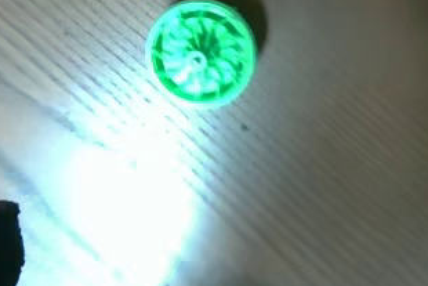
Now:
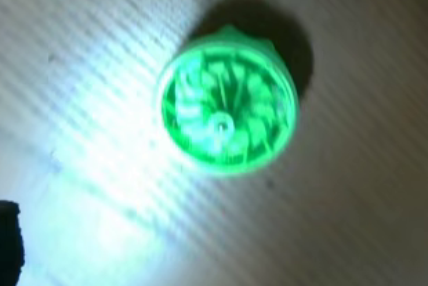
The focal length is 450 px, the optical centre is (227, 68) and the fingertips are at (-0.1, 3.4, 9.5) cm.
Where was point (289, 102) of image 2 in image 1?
[248, 45]
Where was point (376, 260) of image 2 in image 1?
[339, 190]
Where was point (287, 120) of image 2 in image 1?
[248, 59]
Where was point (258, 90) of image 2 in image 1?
[224, 36]
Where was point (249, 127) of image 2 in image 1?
[219, 67]
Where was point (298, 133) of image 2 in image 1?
[260, 75]
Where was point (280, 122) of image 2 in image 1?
[243, 60]
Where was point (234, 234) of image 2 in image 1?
[217, 173]
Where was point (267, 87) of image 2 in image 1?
[230, 34]
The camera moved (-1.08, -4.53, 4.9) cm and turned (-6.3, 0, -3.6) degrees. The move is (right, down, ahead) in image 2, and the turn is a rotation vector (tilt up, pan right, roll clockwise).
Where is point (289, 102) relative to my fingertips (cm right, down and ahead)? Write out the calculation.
In image 1: (248, 45)
Lens distortion: small
With the camera's turn undone = (248, 45) rotated by (6.3, 0, 3.6) degrees = (251, -4)
Shift in y = -4 - 102 = -106 px
Pixels from centre = -4 - 68 = -72 px
Depth = (focal length * move down - pixels from centre * move ahead) / shift = (450 * (-4.53) - (-72) * 4.9) / (-106) = (-2038.5 - (-352.8)) / (-106) = -1685.7 / (-106) = 15.9 cm
Right of the camera = (x - centre x) * depth / focal length = (289 - 227) * 15.9 / 450 = 2.2 cm
Down from the camera = (y - centre y) * depth / focal length = (102 - 68) * 15.9 / 450 = 1.2 cm
Offset = (right, down, depth) - fingertips = (2.2, 1.2, 15.9) - (-0.1, 3.4, 9.5) = (2.3, -2.2, 6.4) cm
Between the fingers? no
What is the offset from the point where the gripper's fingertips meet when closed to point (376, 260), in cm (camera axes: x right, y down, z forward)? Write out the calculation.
In image 1: (339, 190)
Lens distortion: small
With the camera's turn undone = (339, 190) rotated by (6.3, 0, 3.6) degrees = (330, 145)
Shift in y = 145 - 260 = -115 px
Pixels from centre = 145 - 68 = 77 px
Depth = (focal length * move down - pixels from centre * move ahead) / shift = (450 * (-4.53) - 77 * 4.9) / (-115) = (-2038.5 - 377.3) / (-115) = -2415.8 / (-115) = 21.0 cm
Right of the camera = (x - centre x) * depth / focal length = (376 - 227) * 21.0 / 450 = 7.0 cm
Down from the camera = (y - centre y) * depth / focal length = (260 - 68) * 21.0 / 450 = 9.0 cm
Offset = (right, down, depth) - fingertips = (7.0, 9.0, 21.0) - (-0.1, 3.4, 9.5) = (7.1, 5.6, 11.5) cm
Between the fingers? no
